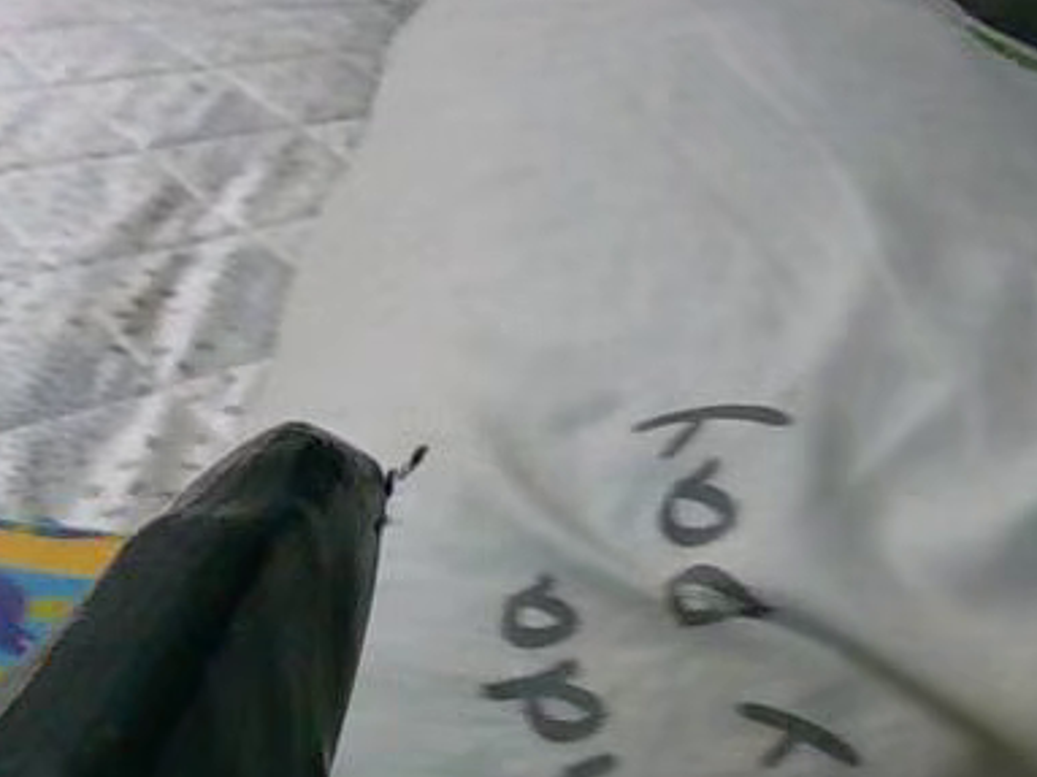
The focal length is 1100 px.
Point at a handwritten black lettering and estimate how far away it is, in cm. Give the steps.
Location: (564, 713)
Edge pixels: (536, 675), (558, 742)
Size in the image = √((558 − 536)² + (742 − 675)²) = 71 px
Actual size ≈ 1.4 cm
Distance = focal length × actual size / size in the image = 1100 × 1.4 / 71 = 21.7 cm
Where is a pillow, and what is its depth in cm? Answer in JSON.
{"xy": [781, 307], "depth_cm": 26.0}
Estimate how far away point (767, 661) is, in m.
0.217
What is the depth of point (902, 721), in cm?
21.6
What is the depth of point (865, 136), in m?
0.321
